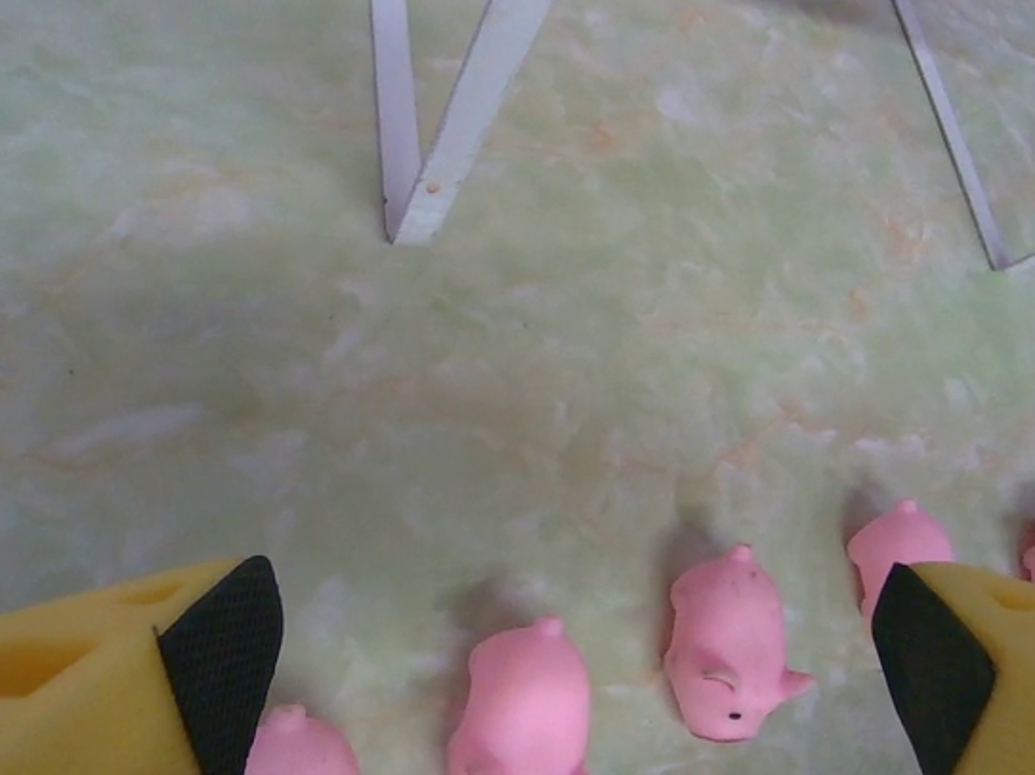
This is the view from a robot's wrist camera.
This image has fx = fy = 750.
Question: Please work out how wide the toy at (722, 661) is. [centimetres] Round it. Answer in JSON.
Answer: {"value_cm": 3}

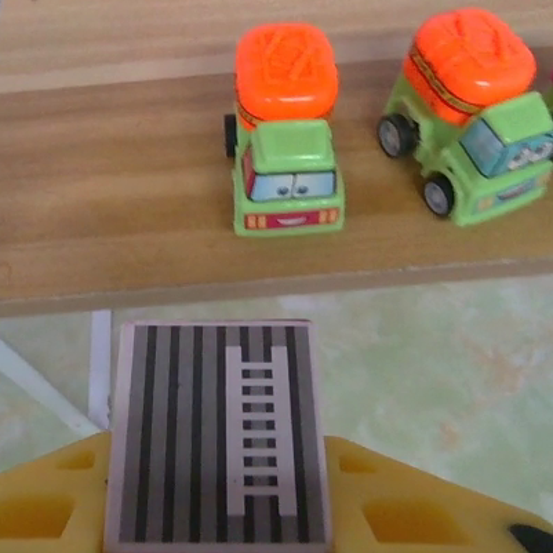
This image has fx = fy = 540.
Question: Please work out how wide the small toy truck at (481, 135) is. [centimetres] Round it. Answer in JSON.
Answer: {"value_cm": 4}

